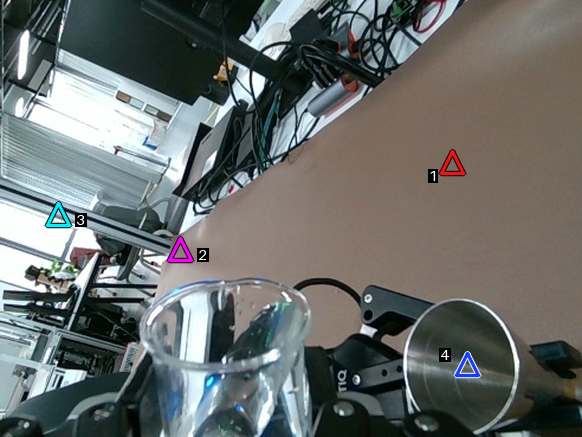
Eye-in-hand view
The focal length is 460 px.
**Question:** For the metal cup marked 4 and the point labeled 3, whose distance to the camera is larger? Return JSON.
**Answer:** {"value": "point labeled 3"}

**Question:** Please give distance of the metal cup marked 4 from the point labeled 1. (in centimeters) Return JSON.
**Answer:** {"value_cm": 28.2}

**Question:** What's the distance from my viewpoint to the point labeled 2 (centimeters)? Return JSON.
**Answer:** {"value_cm": 118.7}

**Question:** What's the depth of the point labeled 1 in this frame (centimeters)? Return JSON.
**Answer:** {"value_cm": 43.1}

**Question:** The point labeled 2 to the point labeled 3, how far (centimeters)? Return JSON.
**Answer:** {"value_cm": 34.4}

